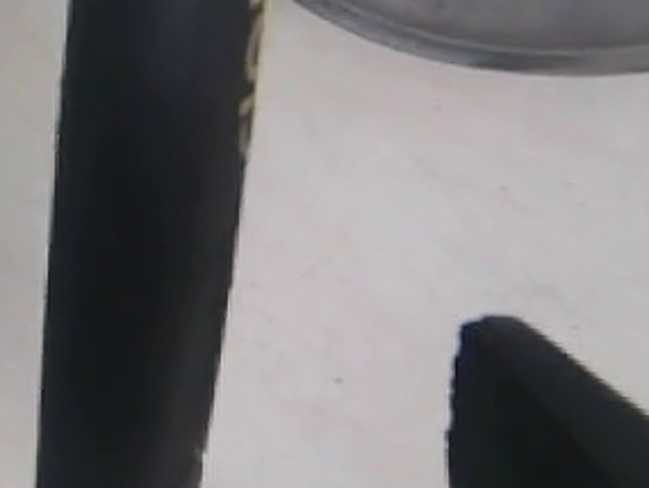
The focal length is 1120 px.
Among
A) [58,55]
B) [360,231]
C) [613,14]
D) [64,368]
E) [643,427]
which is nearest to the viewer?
[643,427]

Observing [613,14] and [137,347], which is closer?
[137,347]

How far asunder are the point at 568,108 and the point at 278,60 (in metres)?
0.061

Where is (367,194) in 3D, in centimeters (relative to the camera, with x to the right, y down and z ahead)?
(0.9, -1.0, 23.3)

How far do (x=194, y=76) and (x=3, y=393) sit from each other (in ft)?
0.573

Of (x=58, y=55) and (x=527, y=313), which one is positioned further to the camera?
(x=58, y=55)

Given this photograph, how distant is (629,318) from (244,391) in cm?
7.7

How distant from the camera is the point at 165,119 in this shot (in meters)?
0.107

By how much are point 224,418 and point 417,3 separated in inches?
3.71

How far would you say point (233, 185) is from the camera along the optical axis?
11.7 cm

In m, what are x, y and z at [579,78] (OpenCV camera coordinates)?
(0.048, -0.032, 0.220)

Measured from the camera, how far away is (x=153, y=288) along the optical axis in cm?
11.4

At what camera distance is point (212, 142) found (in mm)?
111

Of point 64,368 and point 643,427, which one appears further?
point 64,368

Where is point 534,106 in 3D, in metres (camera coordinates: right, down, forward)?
(0.040, -0.027, 0.223)

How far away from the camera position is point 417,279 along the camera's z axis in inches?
9.01

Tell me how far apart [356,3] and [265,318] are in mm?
68

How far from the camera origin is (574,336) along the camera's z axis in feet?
0.716

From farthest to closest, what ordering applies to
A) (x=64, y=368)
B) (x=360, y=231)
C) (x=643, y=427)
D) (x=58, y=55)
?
1. (x=58, y=55)
2. (x=360, y=231)
3. (x=64, y=368)
4. (x=643, y=427)

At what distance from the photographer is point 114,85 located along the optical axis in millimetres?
107

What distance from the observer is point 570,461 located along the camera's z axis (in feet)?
0.323

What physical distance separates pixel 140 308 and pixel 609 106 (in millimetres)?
130

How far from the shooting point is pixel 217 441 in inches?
9.52
